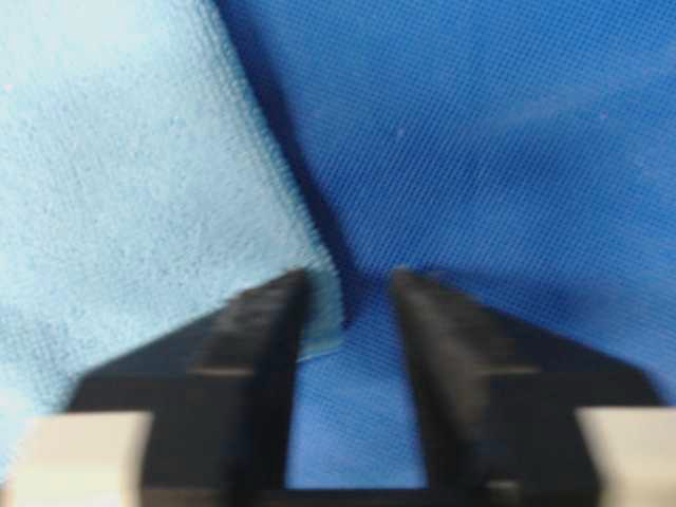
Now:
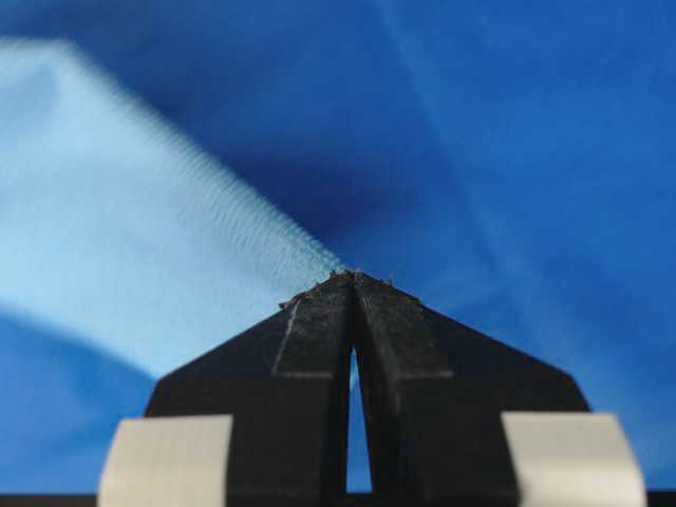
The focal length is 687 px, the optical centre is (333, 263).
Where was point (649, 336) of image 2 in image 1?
out of view
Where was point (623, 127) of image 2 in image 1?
out of view
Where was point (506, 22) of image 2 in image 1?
out of view
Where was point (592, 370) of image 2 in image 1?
out of view
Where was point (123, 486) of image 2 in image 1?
on the gripper
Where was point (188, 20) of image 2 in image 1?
out of view
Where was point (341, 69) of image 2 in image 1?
out of view
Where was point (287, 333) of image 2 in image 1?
on the gripper
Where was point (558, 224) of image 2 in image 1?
out of view
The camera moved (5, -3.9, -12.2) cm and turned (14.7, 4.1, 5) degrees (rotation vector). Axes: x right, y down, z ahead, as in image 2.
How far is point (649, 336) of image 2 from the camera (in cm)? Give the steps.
Same point in image 1: out of view, so can't triangulate
Estimated depth ≈ 29.4 cm
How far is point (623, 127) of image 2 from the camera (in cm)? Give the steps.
Same point in image 1: out of view, so can't triangulate
Estimated depth ≈ 31.1 cm
